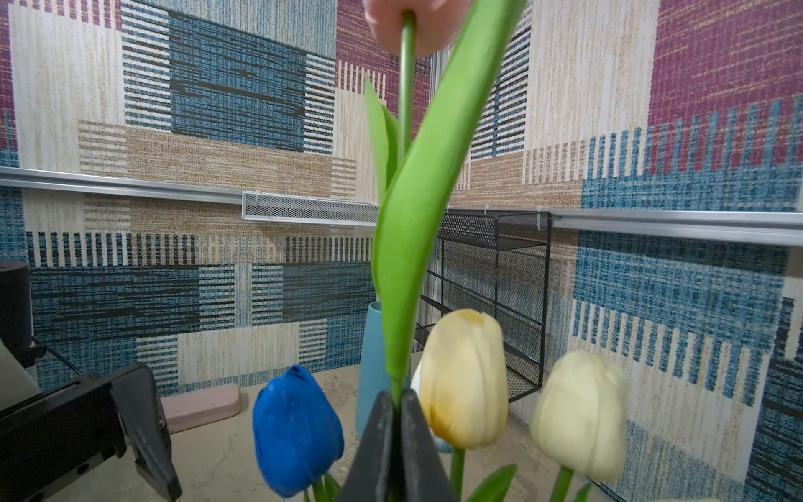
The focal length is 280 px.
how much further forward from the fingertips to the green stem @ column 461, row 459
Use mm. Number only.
8

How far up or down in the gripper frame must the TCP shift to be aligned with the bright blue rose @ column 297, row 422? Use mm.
down 26

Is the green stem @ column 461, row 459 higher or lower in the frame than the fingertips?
lower

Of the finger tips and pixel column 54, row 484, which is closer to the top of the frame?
the finger tips

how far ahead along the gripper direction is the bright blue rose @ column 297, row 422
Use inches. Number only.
0.5

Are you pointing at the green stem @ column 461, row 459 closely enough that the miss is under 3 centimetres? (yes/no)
no

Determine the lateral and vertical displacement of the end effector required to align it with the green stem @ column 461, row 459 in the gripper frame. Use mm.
right 29, then down 43

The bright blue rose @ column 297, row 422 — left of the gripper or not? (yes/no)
yes

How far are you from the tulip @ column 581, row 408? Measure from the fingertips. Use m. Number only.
0.072

